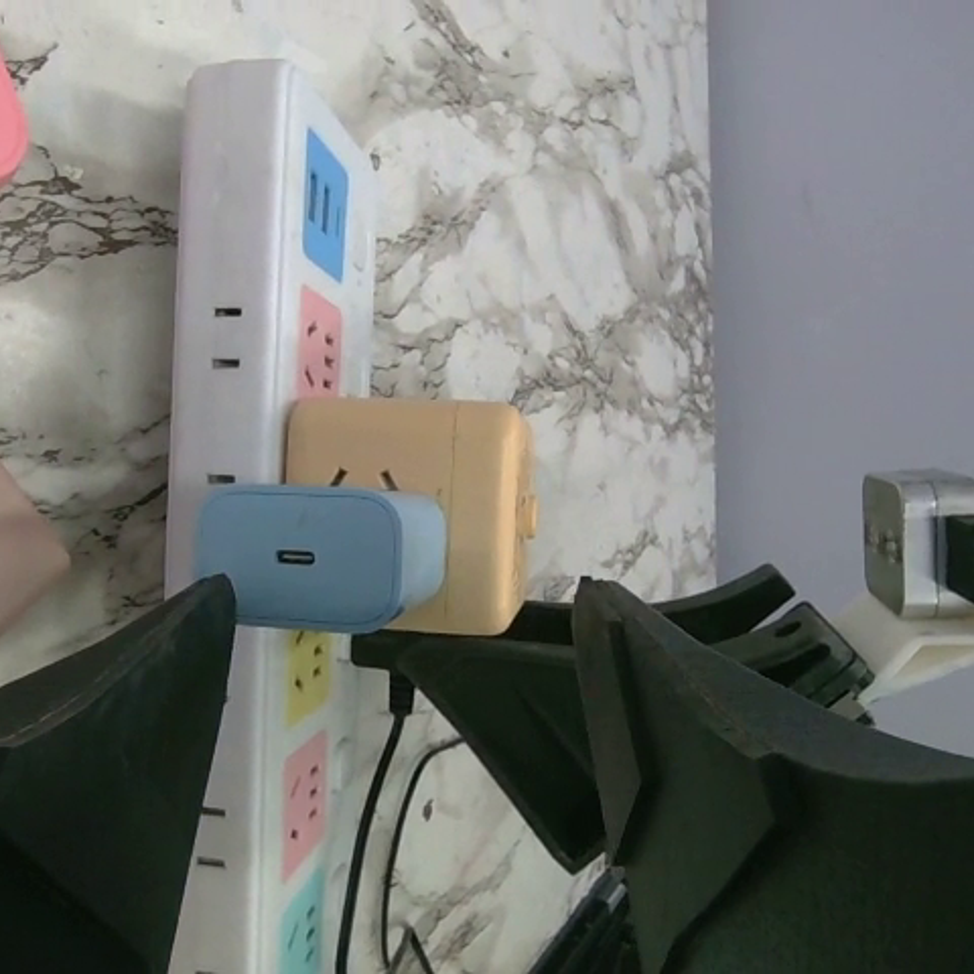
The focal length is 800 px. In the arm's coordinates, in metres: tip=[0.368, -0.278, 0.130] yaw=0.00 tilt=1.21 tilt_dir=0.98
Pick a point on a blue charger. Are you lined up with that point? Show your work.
Blue charger: at (327, 559)
Spot straight below the gripper: (385, 595)
Gap right in the picture: about -0.008 m
Gap up in the picture: about 0.008 m
Picture right, in the arm's axes = (cos(yaw), sin(yaw)) = (cos(0.00), sin(0.00)) = (1.000, 0.000)
Picture up, in the arm's axes = (-sin(yaw), cos(yaw)) = (0.000, 1.000)
Move = gap right * picture right + gap up * picture up = -0.008 * (1.000, 0.000) + 0.008 * (0.000, 1.000) = (-0.008, 0.008) m
Target = tip + move = (0.368, -0.278) + (-0.008, 0.008) = (0.360, -0.270) m
Length of the move = sqrt((-0.008)^2 + 0.008^2) = 0.011 m
Lined up (within 0.02 m)? 0.011 < 0.02, so yes
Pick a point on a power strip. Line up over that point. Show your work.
Power strip: at (279, 183)
Spot straight below the gripper: (385, 595)
Gap right in the picture: about 0.020 m (as if seen from straight overhead; perspective puts the point's pixel left of the landing spot)
Gap up in the picture: about 0.099 m
Picture right, in the arm's axes = (cos(yaw), sin(yaw)) = (cos(0.00), sin(0.00)) = (1.000, 0.000)
Picture up, in the arm's axes = (-sin(yaw), cos(yaw)) = (0.000, 1.000)
Move = gap right * picture right + gap up * picture up = 0.020 * (1.000, 0.000) + 0.099 * (0.000, 1.000) = (0.020, 0.099) m
Target = tip + move = (0.368, -0.278) + (0.020, 0.099) = (0.388, -0.179) m
Length of the move = sqrt(0.020^2 + 0.099^2) = 0.101 m
Lined up already (within 0.02 m)? 0.101 >= 0.02, so no
